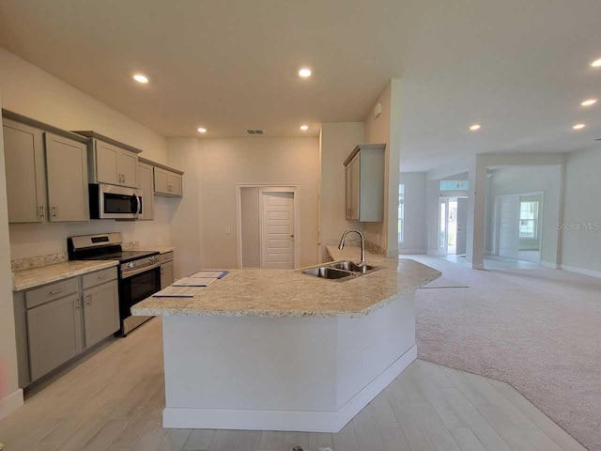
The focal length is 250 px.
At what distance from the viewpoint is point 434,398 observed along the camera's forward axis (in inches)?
77.7

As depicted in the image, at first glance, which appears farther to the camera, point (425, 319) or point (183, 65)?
point (425, 319)

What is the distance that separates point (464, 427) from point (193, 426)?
5.98 feet

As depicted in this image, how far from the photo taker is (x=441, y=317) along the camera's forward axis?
3477 millimetres

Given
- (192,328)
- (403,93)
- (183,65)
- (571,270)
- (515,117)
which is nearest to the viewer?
(192,328)

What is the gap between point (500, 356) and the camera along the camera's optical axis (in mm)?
2539

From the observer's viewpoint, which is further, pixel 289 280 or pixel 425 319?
pixel 425 319

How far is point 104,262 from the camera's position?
2.72 metres

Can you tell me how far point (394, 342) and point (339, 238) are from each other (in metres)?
2.21

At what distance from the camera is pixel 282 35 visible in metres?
2.12

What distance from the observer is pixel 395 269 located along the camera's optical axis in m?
2.34

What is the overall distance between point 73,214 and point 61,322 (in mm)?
1079

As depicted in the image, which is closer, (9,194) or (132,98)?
(9,194)

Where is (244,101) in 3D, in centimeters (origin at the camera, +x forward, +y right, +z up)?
(335, -75, 166)

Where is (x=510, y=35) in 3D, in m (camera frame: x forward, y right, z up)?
(2.11, 1.77, 1.60)

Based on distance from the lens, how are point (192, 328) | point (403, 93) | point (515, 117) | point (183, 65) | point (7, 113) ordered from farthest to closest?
point (515, 117)
point (403, 93)
point (183, 65)
point (7, 113)
point (192, 328)

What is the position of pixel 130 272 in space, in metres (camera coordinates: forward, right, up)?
(3.02, -2.05, -0.56)

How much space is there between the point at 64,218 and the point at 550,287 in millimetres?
7713

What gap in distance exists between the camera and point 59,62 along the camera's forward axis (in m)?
2.47

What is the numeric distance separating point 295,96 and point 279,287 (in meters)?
2.56

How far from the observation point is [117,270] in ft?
9.39

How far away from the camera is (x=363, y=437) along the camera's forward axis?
161 cm

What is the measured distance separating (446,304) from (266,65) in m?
4.15
